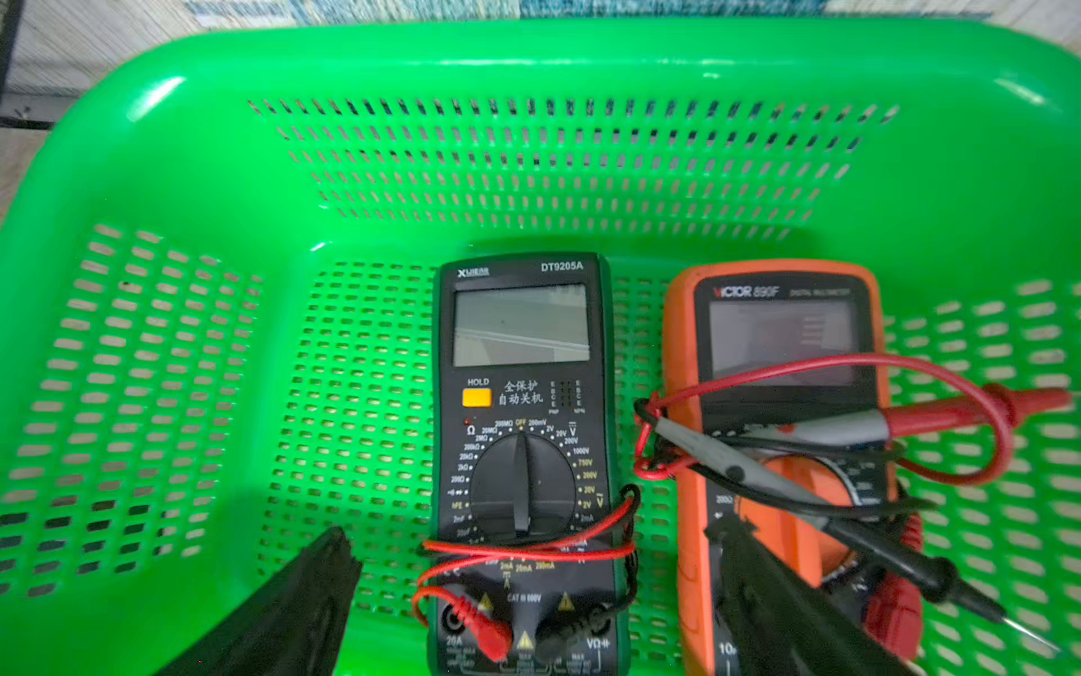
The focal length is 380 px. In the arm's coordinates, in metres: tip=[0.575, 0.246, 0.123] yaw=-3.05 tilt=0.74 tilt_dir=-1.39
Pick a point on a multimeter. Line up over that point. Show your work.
Multimeter: pixel (756, 313)
Spot straight below the gripper: (547, 513)
Error right in the image ≈ 0.085 m
Error up in the image ≈ 0.074 m
Image right, in the arm's axes = (cos(yaw), sin(yaw)) = (cos(-3.05), sin(-3.05)) = (-0.996, -0.091)
Image up, in the arm's axes = (-sin(yaw), cos(yaw)) = (0.091, -0.996)
Move = error right × image right + error up × image up = 0.085 × (-0.996, -0.091) + 0.074 × (0.091, -0.996) = (-0.078, -0.081) m
Target = tip + move = (0.575, 0.246) + (-0.078, -0.081) = (0.497, 0.165) m
Distance to move = √((-0.078)² + (-0.081)²) = 0.112 m
Lined up already (within 0.02 m)? 0.112 ≥ 0.02, so no
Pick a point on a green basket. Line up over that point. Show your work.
Green basket: pixel (253, 193)
Spot straight below the gripper: (547, 513)
Error right in the image ≈ -0.144 m
Error up in the image ≈ 0.134 m
Image right, in the arm's axes = (cos(yaw), sin(yaw)) = (cos(-3.05), sin(-3.05)) = (-0.996, -0.091)
Image up, in the arm's axes = (-sin(yaw), cos(yaw)) = (0.091, -0.996)
Move = error right × image right + error up × image up = -0.144 × (-0.996, -0.091) + 0.134 × (0.091, -0.996) = (0.156, -0.120) m
Target = tip + move = (0.575, 0.246) + (0.156, -0.120) = (0.731, 0.126) m
Distance to move = √(0.156² + (-0.120)²) = 0.197 m
Lined up already (within 0.02 m)? 0.197 ≥ 0.02, so no
